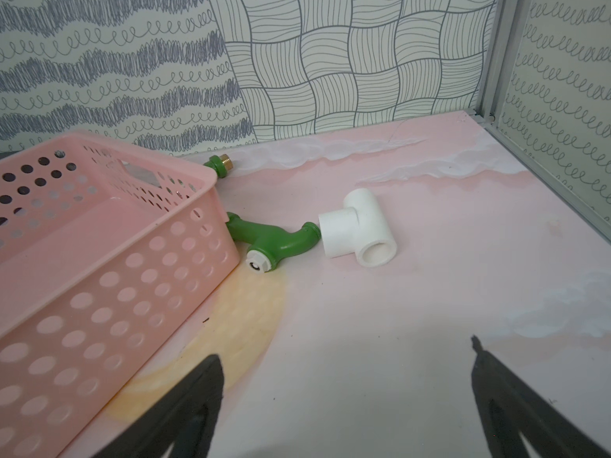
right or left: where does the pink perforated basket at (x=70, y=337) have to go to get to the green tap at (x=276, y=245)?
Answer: right
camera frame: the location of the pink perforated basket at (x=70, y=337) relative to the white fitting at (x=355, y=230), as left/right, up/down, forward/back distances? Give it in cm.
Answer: 15.8 to the left, 5.2 down and 7.6 back
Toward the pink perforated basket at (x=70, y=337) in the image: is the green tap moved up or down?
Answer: down
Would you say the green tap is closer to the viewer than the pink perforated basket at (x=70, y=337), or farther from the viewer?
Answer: farther
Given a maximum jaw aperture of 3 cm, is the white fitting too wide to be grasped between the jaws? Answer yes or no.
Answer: Yes.
